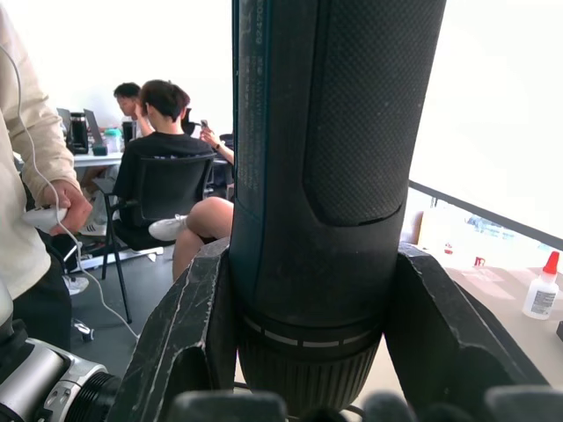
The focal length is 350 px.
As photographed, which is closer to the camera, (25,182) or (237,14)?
(237,14)

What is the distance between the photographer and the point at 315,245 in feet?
0.212

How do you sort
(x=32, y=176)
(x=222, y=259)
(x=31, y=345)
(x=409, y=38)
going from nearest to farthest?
(x=409, y=38), (x=222, y=259), (x=31, y=345), (x=32, y=176)

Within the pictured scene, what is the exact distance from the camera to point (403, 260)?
0.259ft

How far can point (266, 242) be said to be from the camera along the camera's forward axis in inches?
2.65

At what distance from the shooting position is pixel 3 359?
0.859 ft

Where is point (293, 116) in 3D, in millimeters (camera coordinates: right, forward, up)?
(2, 58, 16)

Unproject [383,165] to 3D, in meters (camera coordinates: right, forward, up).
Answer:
(0.018, 0.062, 0.008)

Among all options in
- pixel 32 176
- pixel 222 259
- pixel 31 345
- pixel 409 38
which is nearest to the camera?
pixel 409 38

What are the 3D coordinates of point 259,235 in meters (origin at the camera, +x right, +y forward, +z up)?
(-0.005, 0.068, -0.005)

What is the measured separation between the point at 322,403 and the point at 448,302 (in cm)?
4.2

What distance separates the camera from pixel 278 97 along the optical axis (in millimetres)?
58

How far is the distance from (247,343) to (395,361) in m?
0.035

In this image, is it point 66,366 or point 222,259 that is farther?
point 66,366

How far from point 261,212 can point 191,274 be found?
23 mm

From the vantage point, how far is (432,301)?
2.55 inches

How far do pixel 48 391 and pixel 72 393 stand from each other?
0.067 feet

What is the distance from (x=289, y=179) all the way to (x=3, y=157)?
746 millimetres

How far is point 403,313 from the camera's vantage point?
7.7 cm

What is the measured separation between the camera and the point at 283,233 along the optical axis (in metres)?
0.065

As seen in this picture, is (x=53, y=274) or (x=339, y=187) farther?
(x=53, y=274)

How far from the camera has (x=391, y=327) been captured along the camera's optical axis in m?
0.084

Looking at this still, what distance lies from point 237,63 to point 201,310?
46mm
